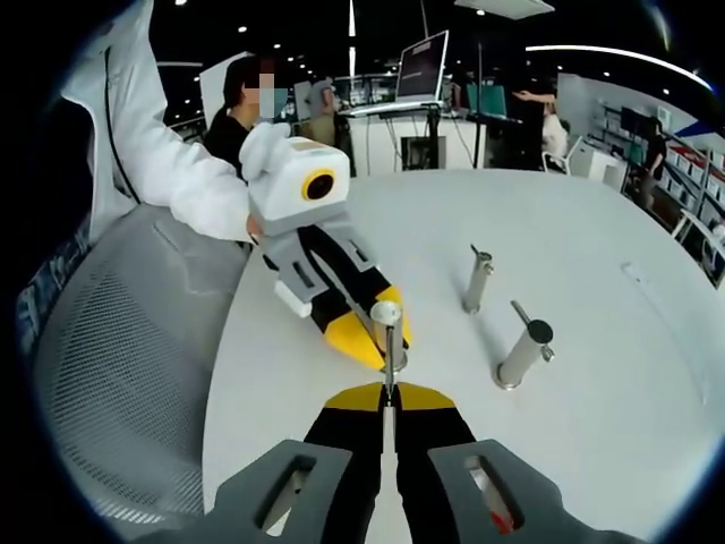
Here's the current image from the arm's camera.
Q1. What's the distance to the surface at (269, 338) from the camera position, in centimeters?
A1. 21.0 centimeters

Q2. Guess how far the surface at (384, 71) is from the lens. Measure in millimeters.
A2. 3442 millimeters

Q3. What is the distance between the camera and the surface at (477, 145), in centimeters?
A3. 155.3 centimeters

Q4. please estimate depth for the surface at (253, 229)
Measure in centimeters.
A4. 18.8 centimeters

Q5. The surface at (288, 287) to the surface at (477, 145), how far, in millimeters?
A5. 1926 millimeters

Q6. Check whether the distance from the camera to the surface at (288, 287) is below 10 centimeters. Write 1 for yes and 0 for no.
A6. 0

